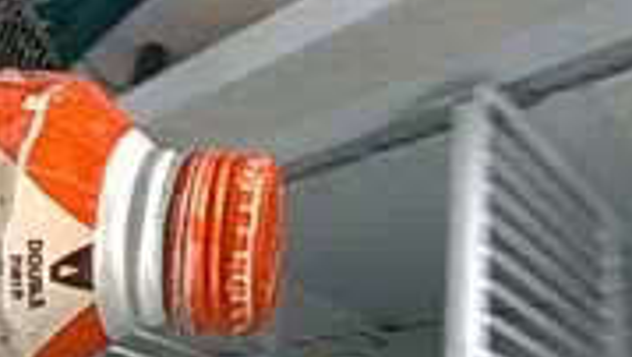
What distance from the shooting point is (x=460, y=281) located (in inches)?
13.23

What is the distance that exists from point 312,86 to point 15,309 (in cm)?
30.2

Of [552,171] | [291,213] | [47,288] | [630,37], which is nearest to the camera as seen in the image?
[47,288]

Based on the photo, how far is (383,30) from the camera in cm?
37.8

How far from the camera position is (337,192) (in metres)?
0.52

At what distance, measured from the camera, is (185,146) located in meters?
0.49

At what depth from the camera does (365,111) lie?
437mm

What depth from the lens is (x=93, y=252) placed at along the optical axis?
0.14 m

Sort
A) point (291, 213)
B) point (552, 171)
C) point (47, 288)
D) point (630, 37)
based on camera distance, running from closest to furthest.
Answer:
point (47, 288)
point (630, 37)
point (552, 171)
point (291, 213)

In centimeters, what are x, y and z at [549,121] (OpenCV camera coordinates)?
(12.9, -3.1, 43.0)

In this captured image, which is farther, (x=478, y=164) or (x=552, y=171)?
(x=552, y=171)

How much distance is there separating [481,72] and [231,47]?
0.14 metres

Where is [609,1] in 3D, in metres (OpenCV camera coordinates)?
(0.130, -0.078, 0.347)

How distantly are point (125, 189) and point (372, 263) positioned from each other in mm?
482

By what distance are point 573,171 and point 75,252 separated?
14.87 inches

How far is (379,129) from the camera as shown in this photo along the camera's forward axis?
45.2cm

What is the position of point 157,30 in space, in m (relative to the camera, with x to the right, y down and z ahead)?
(-0.314, -0.290, 1.519)

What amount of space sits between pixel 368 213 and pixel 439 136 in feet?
0.38

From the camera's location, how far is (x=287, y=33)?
41.2 centimetres

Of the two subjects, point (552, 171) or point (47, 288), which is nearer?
point (47, 288)

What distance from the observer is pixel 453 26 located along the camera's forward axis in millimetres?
371

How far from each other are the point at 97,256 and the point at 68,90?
3.5 cm

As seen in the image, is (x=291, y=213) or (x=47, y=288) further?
(x=291, y=213)
